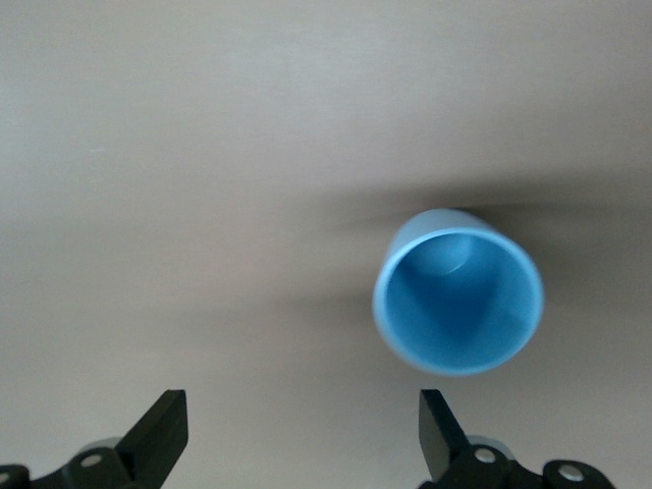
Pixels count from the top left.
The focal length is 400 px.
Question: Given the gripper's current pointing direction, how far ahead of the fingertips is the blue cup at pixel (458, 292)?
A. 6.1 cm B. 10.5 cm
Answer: B. 10.5 cm

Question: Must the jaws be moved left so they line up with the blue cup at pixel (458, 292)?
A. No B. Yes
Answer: A. No

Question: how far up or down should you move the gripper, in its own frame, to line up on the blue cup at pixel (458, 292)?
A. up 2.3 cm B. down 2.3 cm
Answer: A. up 2.3 cm

